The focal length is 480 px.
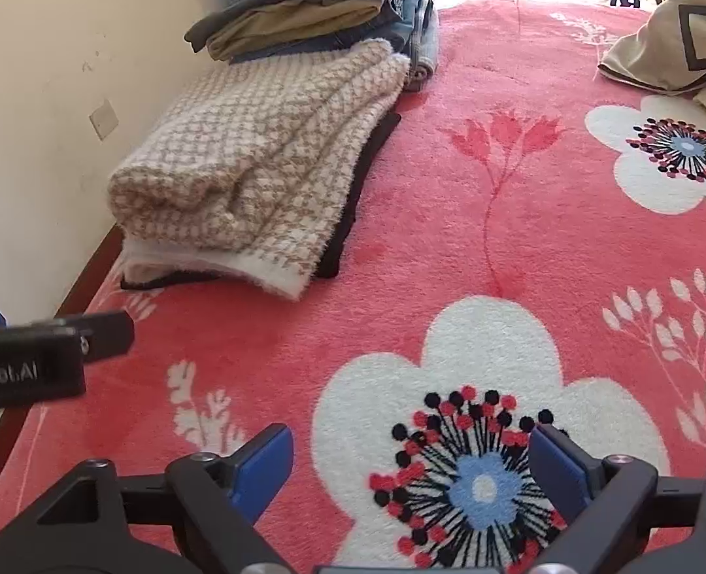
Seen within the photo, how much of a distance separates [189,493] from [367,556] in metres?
0.205

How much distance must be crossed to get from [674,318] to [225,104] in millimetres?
411

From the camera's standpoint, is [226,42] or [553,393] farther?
[226,42]

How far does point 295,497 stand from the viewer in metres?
0.275

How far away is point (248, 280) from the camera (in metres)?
0.401

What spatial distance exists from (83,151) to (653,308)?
1308mm

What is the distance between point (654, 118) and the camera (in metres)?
0.469

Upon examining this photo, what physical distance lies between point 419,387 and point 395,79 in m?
0.331

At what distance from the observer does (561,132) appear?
1.534 ft

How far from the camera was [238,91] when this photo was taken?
43.1 centimetres

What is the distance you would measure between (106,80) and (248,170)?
3.619 feet

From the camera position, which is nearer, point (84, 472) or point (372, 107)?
point (84, 472)

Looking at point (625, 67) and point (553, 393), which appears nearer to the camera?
point (553, 393)

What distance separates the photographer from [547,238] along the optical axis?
372 millimetres

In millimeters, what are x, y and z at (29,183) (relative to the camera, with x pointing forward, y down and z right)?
(970, -257, -792)

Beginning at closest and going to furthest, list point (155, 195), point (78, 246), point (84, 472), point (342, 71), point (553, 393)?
point (84, 472) < point (553, 393) < point (155, 195) < point (342, 71) < point (78, 246)

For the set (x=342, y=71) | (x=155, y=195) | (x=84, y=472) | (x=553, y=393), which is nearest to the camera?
(x=84, y=472)

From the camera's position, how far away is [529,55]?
1.965ft

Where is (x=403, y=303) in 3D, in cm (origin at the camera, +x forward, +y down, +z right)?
(35.6, 1.2, 3.7)

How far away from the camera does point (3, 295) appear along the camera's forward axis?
92.3 cm

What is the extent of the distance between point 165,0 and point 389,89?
127.4 cm

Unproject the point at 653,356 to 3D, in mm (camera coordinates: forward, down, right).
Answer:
(284, 46, 204)

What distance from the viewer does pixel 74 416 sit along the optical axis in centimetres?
35.0
